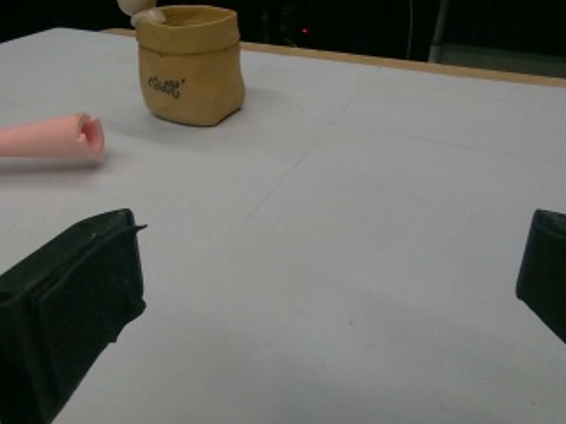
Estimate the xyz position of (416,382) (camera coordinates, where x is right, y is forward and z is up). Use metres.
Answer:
(0.050, 0.140, -0.063)

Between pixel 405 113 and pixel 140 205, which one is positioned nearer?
pixel 140 205

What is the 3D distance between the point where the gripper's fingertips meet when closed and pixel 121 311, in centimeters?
5.8

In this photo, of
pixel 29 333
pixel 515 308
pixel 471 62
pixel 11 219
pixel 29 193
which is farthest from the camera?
pixel 471 62

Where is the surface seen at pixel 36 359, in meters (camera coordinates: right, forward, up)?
(-0.036, 0.057, -0.022)

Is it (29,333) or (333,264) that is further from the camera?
(333,264)

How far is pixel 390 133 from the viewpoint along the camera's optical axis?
0.291m

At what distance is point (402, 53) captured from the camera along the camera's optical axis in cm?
156.9

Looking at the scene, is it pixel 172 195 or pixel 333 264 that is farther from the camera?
pixel 172 195

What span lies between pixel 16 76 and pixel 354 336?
45.9 cm

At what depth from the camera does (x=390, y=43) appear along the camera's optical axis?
61.62 inches

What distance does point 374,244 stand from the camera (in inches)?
7.78

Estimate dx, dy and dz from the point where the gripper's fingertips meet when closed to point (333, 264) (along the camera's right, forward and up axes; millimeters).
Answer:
(12, 76, -19)

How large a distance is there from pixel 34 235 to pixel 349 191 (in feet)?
0.587

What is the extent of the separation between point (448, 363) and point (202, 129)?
239mm

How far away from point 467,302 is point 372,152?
13.3cm

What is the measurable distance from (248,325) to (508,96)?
0.321 meters

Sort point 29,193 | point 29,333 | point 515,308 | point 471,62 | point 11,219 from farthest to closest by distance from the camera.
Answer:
point 471,62
point 29,193
point 11,219
point 515,308
point 29,333

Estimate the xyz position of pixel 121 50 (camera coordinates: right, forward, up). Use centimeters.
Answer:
(-20.3, 48.8, 20.4)

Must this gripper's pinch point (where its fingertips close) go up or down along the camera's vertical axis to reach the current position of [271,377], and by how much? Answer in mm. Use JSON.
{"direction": "down", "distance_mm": 56}

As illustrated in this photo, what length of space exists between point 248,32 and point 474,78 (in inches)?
60.58

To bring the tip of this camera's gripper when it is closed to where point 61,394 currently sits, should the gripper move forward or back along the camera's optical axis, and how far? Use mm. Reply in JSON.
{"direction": "back", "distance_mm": 50}

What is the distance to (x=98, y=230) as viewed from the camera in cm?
7.5

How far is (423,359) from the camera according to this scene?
0.147 meters

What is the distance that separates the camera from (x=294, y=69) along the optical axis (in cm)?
41.0

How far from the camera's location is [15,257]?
201 millimetres

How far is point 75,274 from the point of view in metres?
0.064
